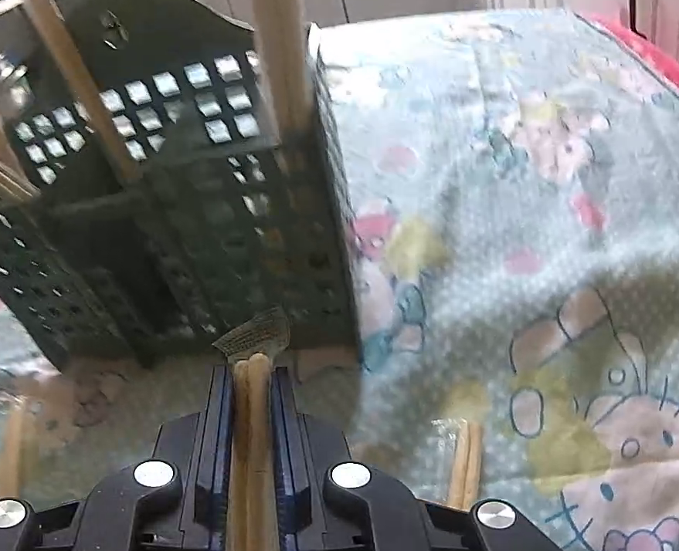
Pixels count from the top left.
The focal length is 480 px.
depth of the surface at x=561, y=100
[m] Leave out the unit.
0.334
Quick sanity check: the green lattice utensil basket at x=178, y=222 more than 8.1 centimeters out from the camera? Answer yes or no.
Yes
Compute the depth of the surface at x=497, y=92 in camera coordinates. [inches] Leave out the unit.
13.9
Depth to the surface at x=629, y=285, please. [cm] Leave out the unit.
19.2
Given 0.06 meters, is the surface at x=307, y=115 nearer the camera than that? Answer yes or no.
No
